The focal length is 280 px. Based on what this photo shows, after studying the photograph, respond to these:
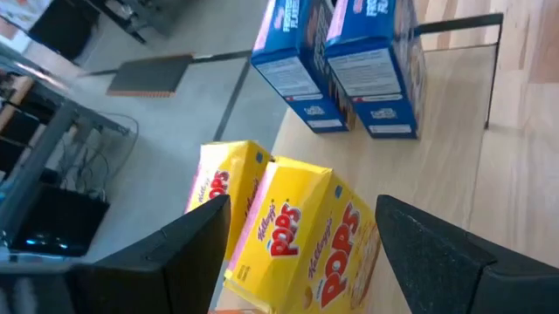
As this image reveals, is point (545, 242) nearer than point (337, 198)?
No

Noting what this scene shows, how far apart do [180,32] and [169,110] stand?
1.098 m

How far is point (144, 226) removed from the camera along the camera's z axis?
2.072m

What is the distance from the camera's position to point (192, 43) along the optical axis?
284.5 cm

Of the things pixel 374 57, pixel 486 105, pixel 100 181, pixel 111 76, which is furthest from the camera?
pixel 111 76

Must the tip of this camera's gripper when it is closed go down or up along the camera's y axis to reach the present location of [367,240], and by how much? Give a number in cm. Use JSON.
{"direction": "down", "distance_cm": 3.8}

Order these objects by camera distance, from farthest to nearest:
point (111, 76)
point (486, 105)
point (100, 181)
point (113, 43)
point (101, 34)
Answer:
point (101, 34)
point (113, 43)
point (111, 76)
point (100, 181)
point (486, 105)

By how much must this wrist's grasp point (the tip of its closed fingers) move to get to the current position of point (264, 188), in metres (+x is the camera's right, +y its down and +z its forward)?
(-0.019, -0.004, 0.038)

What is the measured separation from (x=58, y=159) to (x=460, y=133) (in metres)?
3.422

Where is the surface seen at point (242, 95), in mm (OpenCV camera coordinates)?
(-286, -470, 2083)

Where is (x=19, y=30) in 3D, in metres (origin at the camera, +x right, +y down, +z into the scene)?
(-3.823, -1.892, 4.104)

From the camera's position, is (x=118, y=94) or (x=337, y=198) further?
(x=118, y=94)

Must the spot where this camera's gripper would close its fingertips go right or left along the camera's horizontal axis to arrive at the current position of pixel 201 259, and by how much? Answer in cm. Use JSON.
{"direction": "left", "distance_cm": 3.2}

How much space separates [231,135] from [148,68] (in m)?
1.849

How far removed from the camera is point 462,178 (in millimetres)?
216

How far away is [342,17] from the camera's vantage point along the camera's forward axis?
0.571ft

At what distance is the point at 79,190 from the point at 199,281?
333.5cm

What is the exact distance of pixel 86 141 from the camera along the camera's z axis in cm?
279.6

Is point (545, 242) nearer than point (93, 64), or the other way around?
point (545, 242)

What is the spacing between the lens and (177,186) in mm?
2058

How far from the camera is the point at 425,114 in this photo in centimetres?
25.1

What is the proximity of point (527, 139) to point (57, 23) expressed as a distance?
5.466m

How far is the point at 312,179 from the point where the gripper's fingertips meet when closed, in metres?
0.030

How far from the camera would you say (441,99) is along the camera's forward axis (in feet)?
0.816

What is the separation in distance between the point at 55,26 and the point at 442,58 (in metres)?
5.394

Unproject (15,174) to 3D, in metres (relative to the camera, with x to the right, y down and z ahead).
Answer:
(-2.097, 0.123, 2.207)

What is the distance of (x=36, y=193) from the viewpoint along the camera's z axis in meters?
2.081
